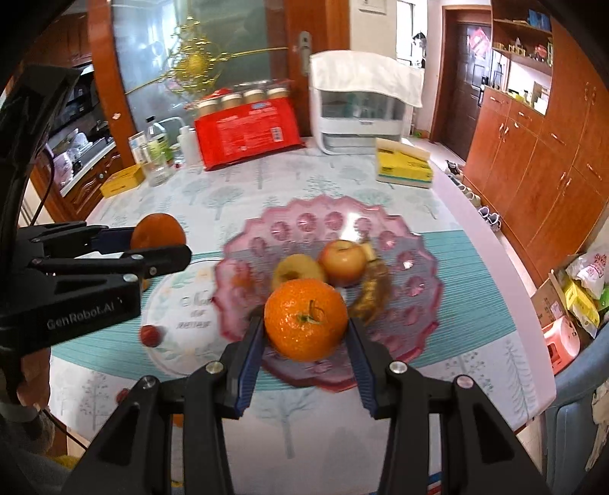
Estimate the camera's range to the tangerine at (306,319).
10.1 centimeters
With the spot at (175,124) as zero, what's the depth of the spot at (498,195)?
81.3 centimeters
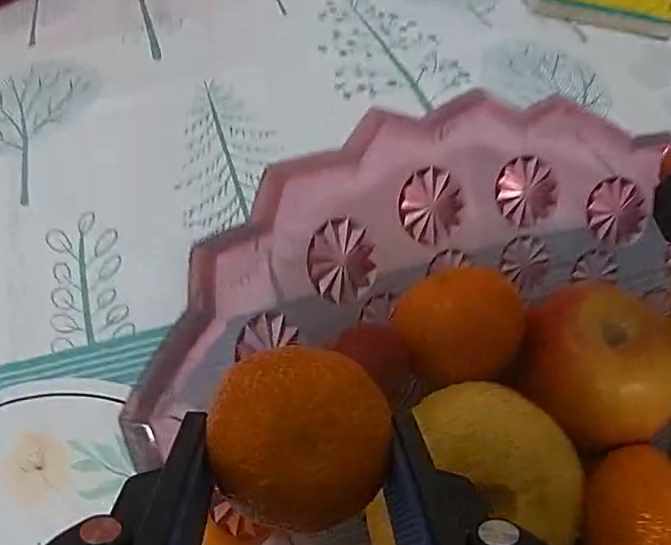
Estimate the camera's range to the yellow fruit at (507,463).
13.4 centimeters
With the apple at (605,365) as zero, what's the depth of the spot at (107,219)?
8.9 centimeters
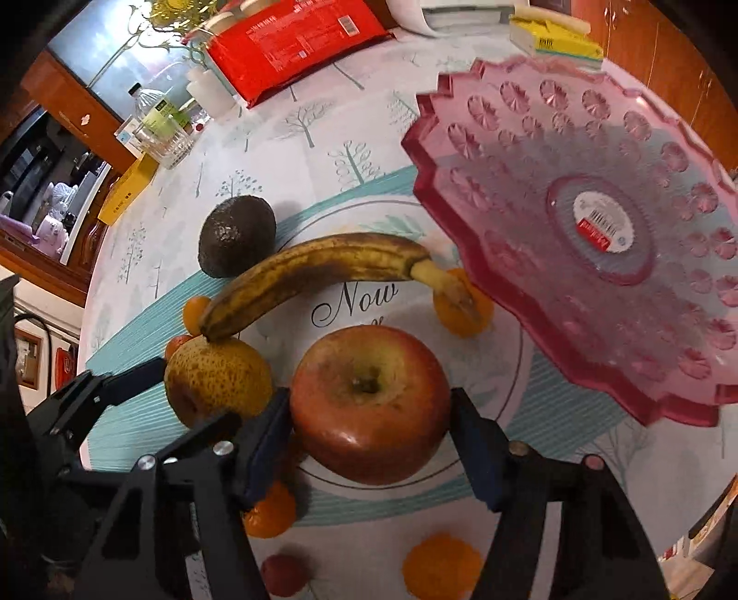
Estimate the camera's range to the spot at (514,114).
15.2 centimeters
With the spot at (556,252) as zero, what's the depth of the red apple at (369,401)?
-5.1 centimeters
